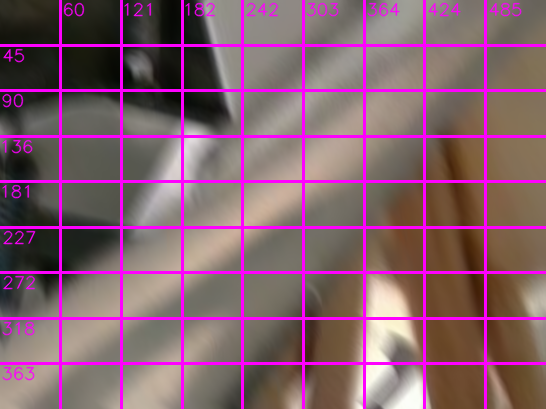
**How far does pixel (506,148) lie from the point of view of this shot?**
18.6 centimetres

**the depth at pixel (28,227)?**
58.7 centimetres

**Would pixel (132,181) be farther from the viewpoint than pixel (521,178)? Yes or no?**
yes

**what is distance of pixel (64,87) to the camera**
52.8 centimetres

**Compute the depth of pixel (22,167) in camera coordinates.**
54.3 centimetres

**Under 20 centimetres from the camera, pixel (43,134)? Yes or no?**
no

